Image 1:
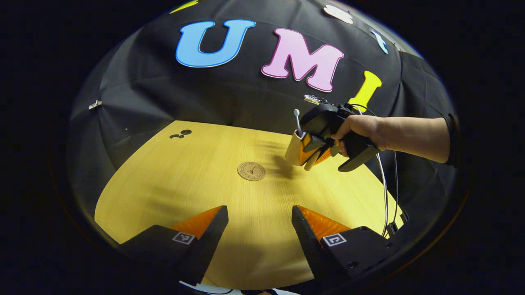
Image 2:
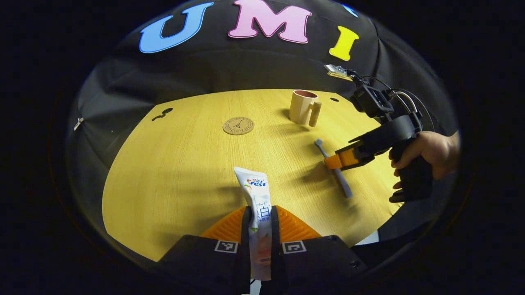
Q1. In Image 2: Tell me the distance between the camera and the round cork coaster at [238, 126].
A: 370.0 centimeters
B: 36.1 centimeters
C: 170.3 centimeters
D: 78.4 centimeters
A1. B: 36.1 centimeters

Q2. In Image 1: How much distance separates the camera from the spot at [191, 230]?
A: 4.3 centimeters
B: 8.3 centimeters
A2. B: 8.3 centimeters

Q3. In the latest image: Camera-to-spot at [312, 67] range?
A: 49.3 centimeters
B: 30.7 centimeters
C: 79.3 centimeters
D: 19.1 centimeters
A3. A: 49.3 centimeters

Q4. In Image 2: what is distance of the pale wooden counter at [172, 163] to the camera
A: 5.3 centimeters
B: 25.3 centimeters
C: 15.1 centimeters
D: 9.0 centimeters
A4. B: 25.3 centimeters

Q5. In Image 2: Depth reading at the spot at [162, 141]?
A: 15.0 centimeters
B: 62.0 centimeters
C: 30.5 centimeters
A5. C: 30.5 centimeters

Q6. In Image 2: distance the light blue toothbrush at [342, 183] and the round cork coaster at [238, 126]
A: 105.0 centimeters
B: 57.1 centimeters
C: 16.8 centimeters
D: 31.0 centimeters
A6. D: 31.0 centimeters

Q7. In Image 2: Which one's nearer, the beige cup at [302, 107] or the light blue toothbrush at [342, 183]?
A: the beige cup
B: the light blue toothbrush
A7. B: the light blue toothbrush

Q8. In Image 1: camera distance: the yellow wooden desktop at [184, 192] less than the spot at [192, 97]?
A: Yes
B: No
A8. A: Yes

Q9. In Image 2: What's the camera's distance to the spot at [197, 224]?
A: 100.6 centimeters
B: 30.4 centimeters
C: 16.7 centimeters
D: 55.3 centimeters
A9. C: 16.7 centimeters

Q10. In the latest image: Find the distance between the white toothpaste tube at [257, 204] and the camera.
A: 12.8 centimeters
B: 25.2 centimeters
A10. A: 12.8 centimeters

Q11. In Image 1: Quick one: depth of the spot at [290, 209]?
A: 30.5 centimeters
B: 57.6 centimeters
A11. A: 30.5 centimeters

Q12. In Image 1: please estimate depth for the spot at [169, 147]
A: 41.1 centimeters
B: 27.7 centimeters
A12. A: 41.1 centimeters

